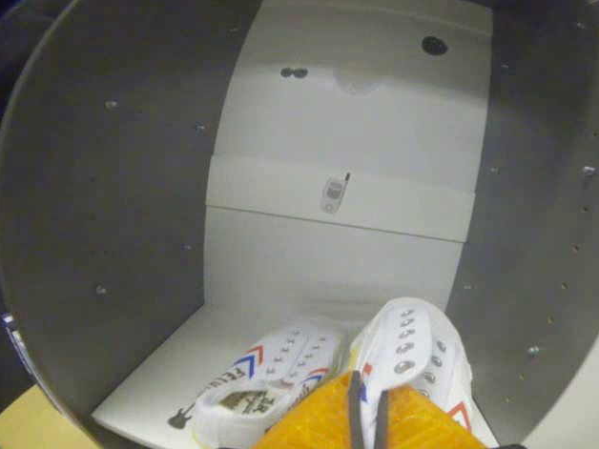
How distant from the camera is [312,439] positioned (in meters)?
0.082

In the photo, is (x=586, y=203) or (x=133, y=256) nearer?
(x=586, y=203)

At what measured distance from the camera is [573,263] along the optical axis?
14.9cm

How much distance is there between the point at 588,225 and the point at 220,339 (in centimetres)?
36.8

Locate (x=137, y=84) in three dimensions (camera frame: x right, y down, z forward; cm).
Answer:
(-14.0, -13.1, 20.7)

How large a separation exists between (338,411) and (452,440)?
0.047m

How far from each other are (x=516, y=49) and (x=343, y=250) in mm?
363

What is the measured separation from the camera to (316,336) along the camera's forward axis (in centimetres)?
30.5

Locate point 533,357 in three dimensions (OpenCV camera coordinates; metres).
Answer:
(0.171, 0.115, 0.165)

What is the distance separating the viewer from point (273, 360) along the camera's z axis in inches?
9.82

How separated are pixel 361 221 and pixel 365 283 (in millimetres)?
91

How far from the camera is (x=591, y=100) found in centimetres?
13.3

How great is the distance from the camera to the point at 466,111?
330 millimetres

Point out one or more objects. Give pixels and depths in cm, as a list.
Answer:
- horizontal ledge (340, 197): 37.2 cm
- open shoe cabinet (115, 207): 22.7 cm

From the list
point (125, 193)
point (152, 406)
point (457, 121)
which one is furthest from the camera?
point (457, 121)

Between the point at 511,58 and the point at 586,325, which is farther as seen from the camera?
the point at 511,58

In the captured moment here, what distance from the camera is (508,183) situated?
0.260 meters

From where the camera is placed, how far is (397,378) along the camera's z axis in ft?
0.385
